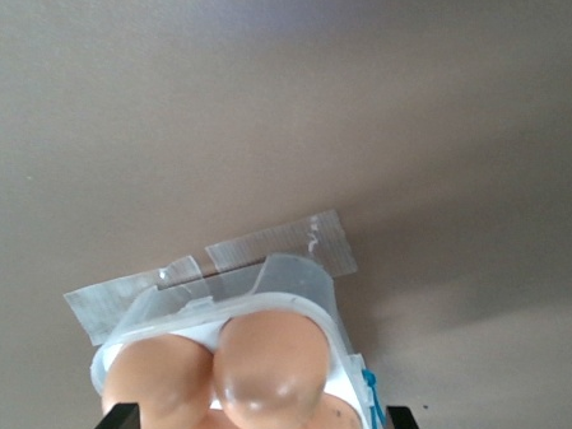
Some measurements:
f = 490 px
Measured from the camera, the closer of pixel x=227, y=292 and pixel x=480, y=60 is pixel x=480, y=60.
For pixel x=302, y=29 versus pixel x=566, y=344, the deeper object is pixel x=566, y=344.
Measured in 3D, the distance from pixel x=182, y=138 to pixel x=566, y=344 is 18 cm.
